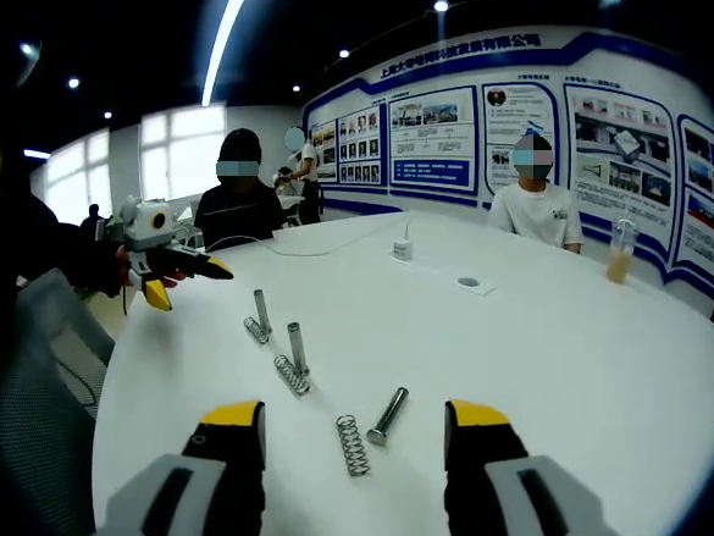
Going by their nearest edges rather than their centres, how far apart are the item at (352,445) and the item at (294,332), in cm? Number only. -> 6.5
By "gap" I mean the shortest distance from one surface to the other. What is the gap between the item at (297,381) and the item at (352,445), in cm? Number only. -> 4.2
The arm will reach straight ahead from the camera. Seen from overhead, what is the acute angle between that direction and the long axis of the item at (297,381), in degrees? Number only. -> 45
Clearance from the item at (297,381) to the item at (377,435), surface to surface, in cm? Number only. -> 7.5
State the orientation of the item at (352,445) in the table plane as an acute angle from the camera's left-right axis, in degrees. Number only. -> 76
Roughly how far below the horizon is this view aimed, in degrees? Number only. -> 20
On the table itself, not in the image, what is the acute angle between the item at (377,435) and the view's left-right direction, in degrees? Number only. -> 64
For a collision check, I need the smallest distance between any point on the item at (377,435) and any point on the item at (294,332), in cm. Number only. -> 9.1
